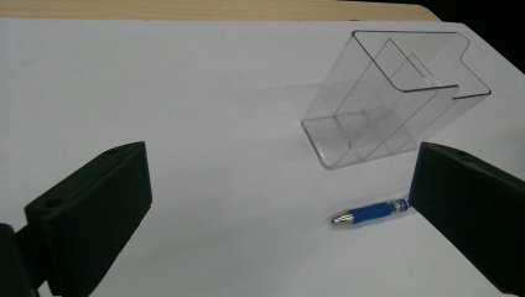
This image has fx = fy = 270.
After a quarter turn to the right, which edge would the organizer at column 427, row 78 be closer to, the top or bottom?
Bottom.
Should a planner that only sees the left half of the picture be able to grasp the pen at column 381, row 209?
No.
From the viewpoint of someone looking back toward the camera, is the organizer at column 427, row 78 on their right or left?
Left.
